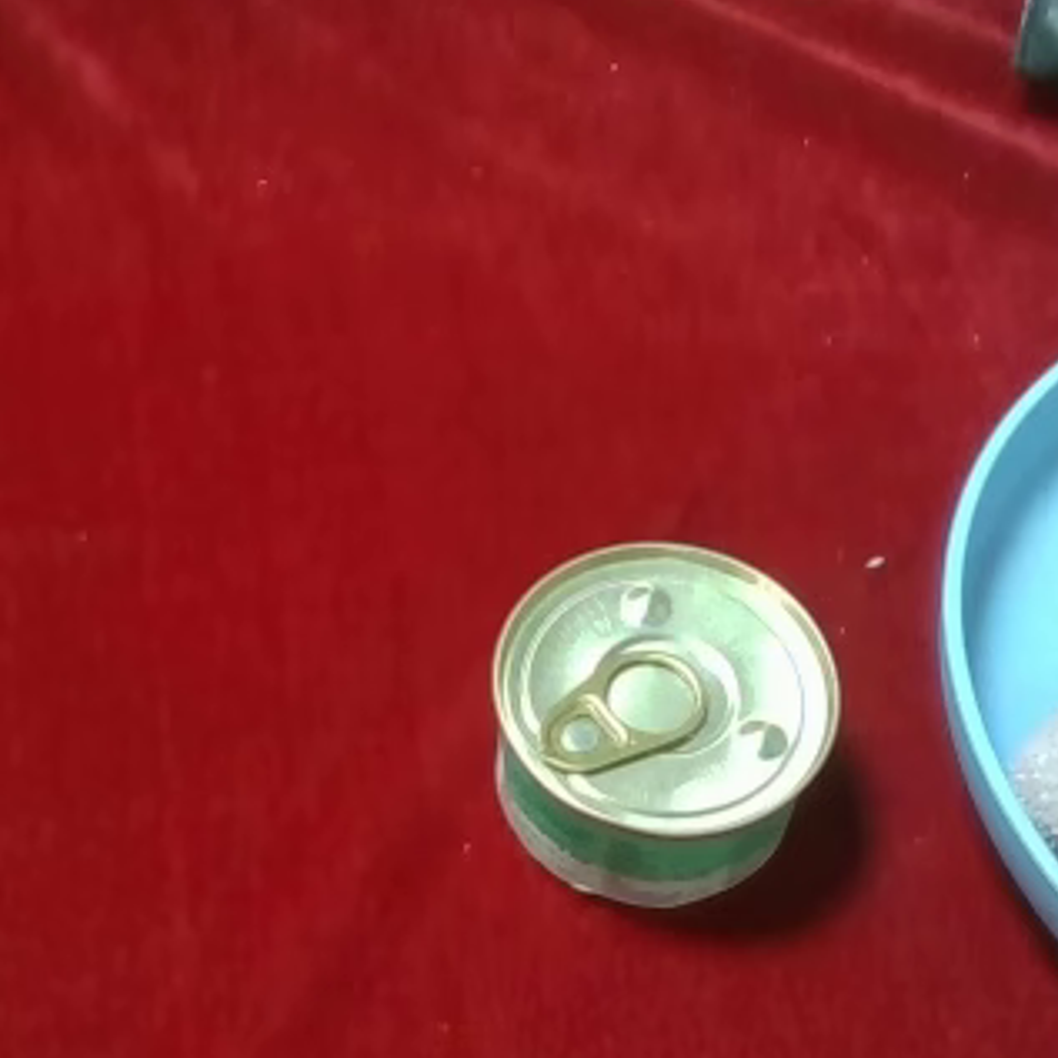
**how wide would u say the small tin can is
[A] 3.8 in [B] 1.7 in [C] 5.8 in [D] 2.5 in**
D

